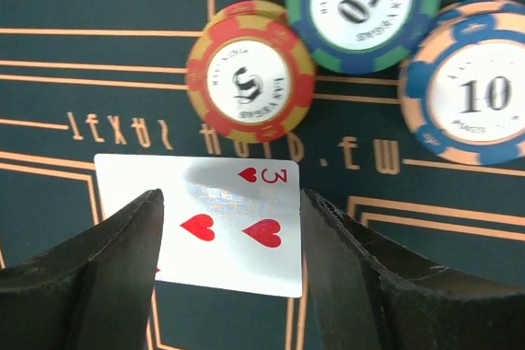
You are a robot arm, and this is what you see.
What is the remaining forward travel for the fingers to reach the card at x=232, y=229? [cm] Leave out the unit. 0.7
